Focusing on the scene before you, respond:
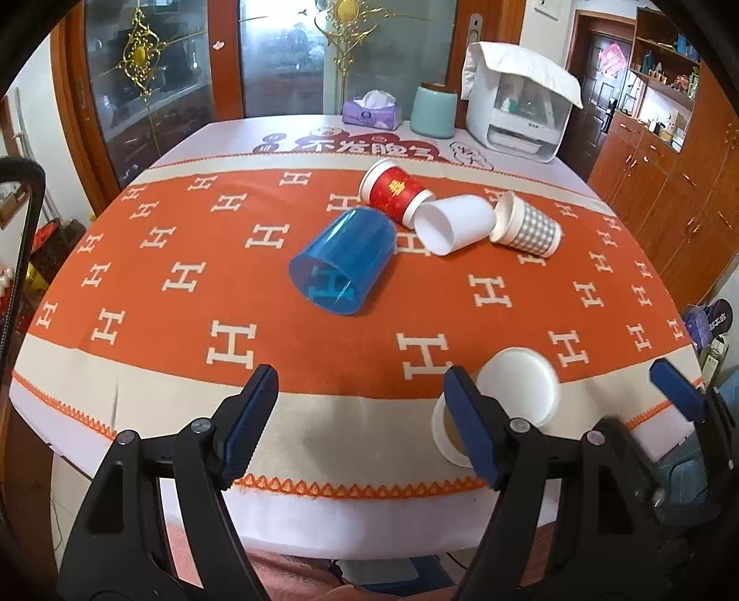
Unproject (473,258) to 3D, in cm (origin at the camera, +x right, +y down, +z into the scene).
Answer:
(13.6, -4.0, 33.3)

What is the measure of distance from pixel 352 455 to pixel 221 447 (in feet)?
0.479

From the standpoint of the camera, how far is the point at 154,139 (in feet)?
3.888

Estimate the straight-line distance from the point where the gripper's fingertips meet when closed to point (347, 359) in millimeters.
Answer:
112

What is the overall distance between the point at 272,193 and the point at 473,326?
335 millimetres

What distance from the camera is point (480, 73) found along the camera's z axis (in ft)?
1.731

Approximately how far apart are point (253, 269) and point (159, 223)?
214mm

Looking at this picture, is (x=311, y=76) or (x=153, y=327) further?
(x=311, y=76)

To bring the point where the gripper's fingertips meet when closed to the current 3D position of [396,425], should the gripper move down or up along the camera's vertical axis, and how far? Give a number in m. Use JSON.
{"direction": "down", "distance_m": 0.070}

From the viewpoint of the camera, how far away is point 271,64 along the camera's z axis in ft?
1.958

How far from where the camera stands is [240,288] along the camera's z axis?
0.918 ft

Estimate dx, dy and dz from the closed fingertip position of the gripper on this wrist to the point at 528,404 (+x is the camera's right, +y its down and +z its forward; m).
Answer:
(0.096, 0.031, 0.005)

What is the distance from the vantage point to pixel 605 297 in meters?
0.311

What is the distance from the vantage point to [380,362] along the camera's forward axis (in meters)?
0.239

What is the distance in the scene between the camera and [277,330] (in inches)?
9.92

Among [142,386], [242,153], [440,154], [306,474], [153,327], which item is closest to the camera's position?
[306,474]

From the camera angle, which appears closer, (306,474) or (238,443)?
(238,443)

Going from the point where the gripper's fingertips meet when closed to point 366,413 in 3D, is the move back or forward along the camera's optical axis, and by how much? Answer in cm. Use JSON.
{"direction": "forward", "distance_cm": 7.8}

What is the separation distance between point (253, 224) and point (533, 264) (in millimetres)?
380

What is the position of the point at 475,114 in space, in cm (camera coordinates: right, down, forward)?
(29.8, -46.6, 60.4)

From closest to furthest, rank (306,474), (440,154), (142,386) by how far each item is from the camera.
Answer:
(306,474) → (142,386) → (440,154)

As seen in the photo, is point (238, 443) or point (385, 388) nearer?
point (238, 443)

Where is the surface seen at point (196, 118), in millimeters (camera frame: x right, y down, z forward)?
(-1278, -1329, 1608)

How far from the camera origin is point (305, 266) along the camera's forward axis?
241mm

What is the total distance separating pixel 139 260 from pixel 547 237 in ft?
1.785

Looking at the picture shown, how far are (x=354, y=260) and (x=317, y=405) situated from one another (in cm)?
12.3

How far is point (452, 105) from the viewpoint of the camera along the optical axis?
22.03 inches
